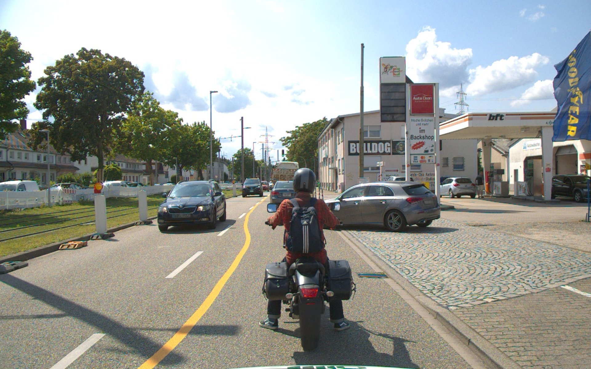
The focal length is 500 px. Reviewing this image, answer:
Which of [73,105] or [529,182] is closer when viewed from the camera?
[529,182]

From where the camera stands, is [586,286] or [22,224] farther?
[22,224]

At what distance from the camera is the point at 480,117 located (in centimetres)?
2861

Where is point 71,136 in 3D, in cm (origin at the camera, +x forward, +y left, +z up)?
(3772, 1736, 330)

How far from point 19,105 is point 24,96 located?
1927mm

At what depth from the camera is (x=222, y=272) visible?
838 cm

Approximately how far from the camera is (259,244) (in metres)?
12.2

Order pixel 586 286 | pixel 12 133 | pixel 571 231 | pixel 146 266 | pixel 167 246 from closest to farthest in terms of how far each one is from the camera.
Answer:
pixel 586 286 → pixel 146 266 → pixel 167 246 → pixel 571 231 → pixel 12 133

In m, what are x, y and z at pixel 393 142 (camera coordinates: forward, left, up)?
(49.75, -9.30, 3.73)

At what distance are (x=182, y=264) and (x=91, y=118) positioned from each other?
3292cm

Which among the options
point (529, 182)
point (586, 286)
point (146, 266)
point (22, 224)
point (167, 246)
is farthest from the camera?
point (529, 182)

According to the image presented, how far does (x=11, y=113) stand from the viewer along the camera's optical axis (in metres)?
24.5

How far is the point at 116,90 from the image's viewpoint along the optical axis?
4145 cm

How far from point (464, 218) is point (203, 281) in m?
13.1

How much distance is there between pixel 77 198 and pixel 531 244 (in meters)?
32.2

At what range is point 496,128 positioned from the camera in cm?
3063

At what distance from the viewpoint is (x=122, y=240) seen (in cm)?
1357

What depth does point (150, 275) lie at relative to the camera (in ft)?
26.8

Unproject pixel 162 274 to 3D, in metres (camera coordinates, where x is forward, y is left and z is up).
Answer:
(8.27, 2.29, -1.47)

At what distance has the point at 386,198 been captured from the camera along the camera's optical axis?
1449 cm

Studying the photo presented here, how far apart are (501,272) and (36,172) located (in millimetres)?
69800

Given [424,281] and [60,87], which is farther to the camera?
[60,87]

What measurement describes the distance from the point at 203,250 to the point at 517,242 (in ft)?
23.0
